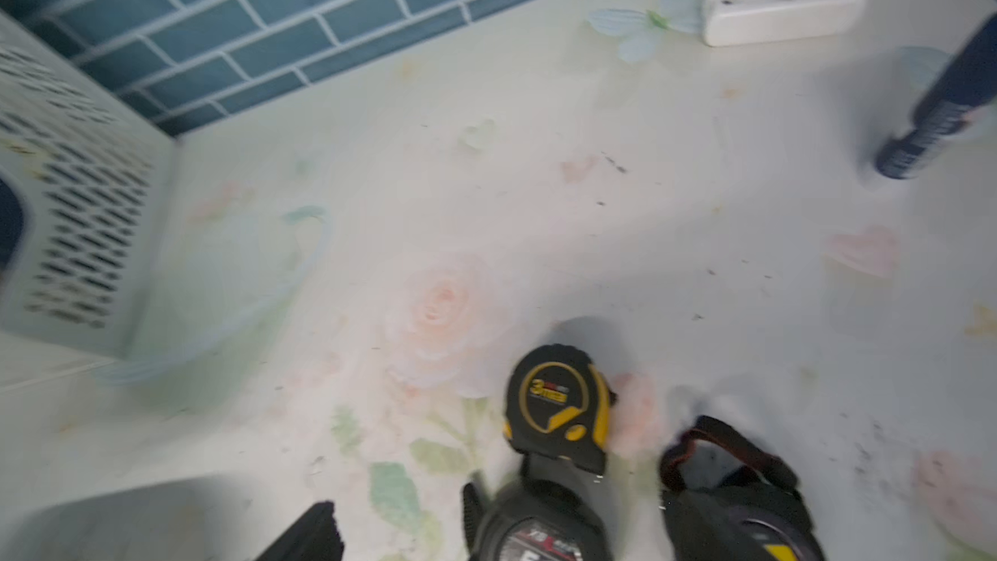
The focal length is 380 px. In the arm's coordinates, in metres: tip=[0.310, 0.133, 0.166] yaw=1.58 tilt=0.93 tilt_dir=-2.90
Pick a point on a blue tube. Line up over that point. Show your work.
Blue tube: at (944, 112)
Going straight down, the gripper lands at: (567, 501)
Offset right in the picture ≈ 0.208 m
Offset up in the picture ≈ 0.173 m
Picture right, in the arm's axes = (cos(yaw), sin(yaw)) = (cos(1.58), sin(1.58)) = (-0.009, 1.000)
Picture up, in the arm's axes = (-sin(yaw), cos(yaw)) = (-1.000, -0.009)
Move = offset right * picture right + offset up * picture up = 0.208 * (-0.009, 1.000) + 0.173 * (-1.000, -0.009) = (-0.175, 0.206) m
Target = tip + move = (0.310, 0.133) + (-0.175, 0.206) = (0.135, 0.339) m
Distance to move = sqrt((-0.175)^2 + 0.206^2) = 0.270 m
Already lined up (within 0.02 m)? 0.270 >= 0.02, so no
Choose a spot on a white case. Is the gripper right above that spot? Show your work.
White case: at (805, 2)
Going straight down, the gripper lands at: (567, 501)
Offset right in the picture ≈ 0.196 m
Offset up in the picture ≈ 0.316 m
Picture right, in the arm's axes = (cos(yaw), sin(yaw)) = (cos(1.58), sin(1.58)) = (-0.009, 1.000)
Picture up, in the arm's axes = (-sin(yaw), cos(yaw)) = (-1.000, -0.009)
Move = offset right * picture right + offset up * picture up = 0.196 * (-0.009, 1.000) + 0.316 * (-1.000, -0.009) = (-0.318, 0.193) m
Target = tip + move = (0.310, 0.133) + (-0.318, 0.193) = (-0.008, 0.326) m
Distance to move = sqrt((-0.318)^2 + 0.193^2) = 0.372 m
Lined up (within 0.02 m)? 0.372 >= 0.02, so no
